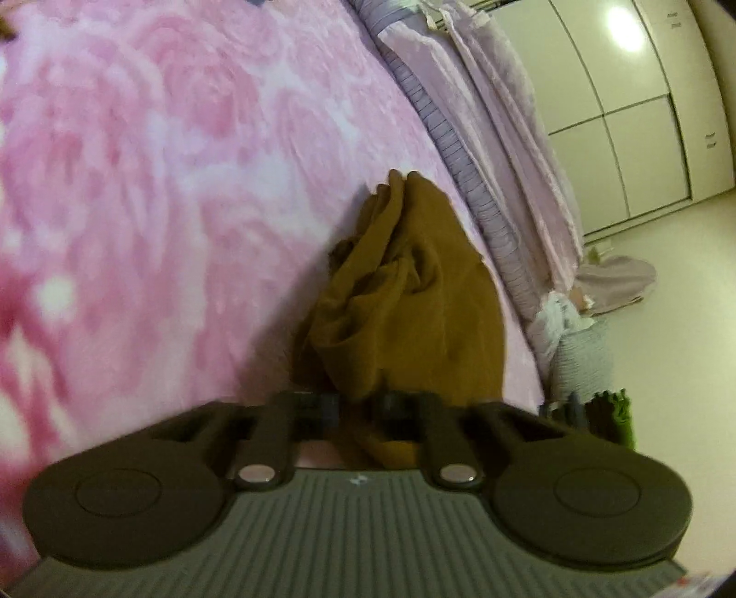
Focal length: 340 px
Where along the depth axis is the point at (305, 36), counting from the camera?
0.317 meters.
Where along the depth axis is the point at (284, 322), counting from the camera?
0.163 meters.
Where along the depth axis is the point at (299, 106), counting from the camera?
0.249 meters.
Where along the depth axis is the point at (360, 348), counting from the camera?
0.135 meters.
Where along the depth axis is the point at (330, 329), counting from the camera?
0.146 meters.
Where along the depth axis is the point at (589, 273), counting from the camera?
1.793 meters.
